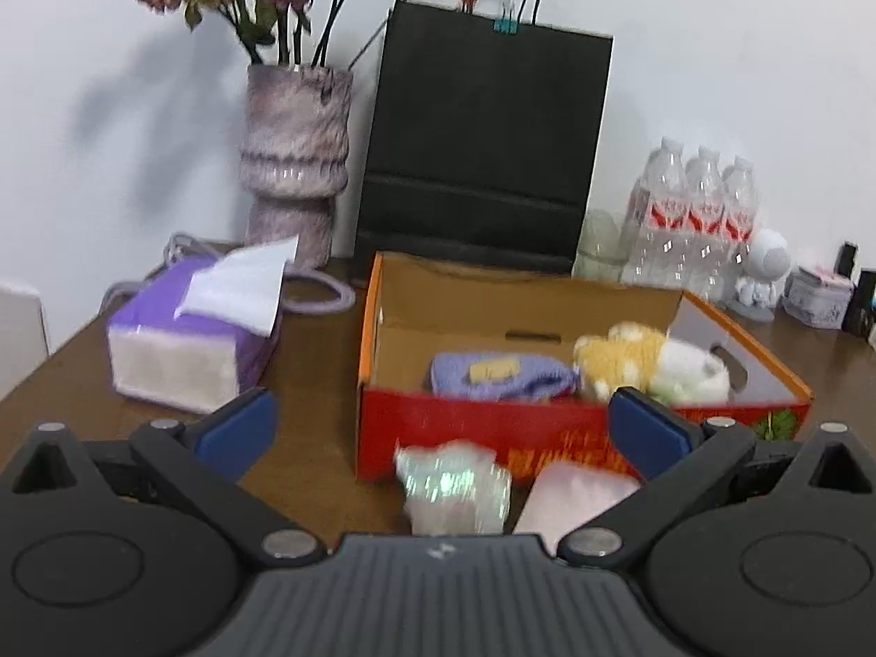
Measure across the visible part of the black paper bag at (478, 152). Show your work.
Physical size ~ 24.9 cm
Edge pixels: (369, 135), (592, 170)
Apparent size = sqrt((592 - 369)**2 + (170 - 135)**2) = 226 px
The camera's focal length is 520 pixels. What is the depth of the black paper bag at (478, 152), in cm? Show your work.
Distance from the camera = focal length * physical size / apparent size = 520 * 24.9 / 226 = 57.3 cm
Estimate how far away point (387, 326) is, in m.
0.49
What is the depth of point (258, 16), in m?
0.52
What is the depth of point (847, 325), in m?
0.68
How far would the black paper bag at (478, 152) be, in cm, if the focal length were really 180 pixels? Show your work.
Distance from the camera = focal length * physical size / apparent size = 180 * 24.9 / 226 = 19.8 cm
